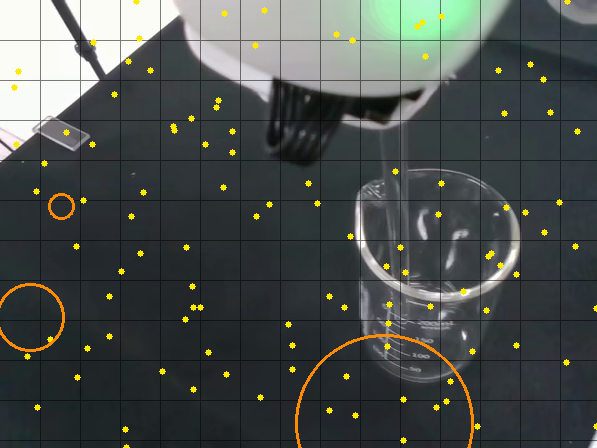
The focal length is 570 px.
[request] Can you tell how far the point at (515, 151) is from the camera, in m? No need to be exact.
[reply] That's 0.39 m.
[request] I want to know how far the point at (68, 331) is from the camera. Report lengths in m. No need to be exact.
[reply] Depth: 0.34 m.
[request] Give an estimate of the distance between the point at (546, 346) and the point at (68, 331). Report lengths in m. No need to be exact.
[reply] About 0.27 m.
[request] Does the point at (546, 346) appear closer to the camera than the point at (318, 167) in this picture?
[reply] Yes
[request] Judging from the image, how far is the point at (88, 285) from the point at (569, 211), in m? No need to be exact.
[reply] Best guess: 0.30 m.
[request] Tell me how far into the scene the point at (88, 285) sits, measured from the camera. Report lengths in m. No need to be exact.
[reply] It's roughly 0.36 m from the lens.
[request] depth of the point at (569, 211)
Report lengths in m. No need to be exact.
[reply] The depth is 0.36 m.
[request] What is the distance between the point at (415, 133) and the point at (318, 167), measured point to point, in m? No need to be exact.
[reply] Around 0.08 m.
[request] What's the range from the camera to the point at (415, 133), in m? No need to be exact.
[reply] The depth is 0.41 m.
